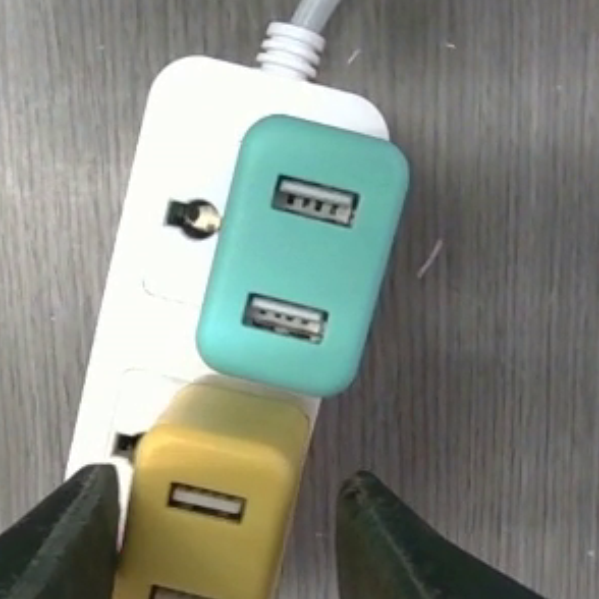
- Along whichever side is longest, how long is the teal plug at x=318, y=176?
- 0.038 m.
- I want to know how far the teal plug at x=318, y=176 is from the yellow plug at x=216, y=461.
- 0.044 m.
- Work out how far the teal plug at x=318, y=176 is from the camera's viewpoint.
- 0.126 m.
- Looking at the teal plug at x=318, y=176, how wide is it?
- 0.025 m.
